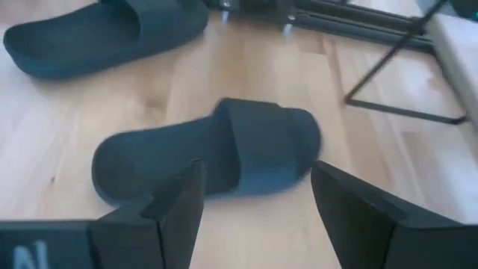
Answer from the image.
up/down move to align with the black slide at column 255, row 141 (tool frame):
Down by 3 cm.
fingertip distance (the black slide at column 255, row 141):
12 cm.
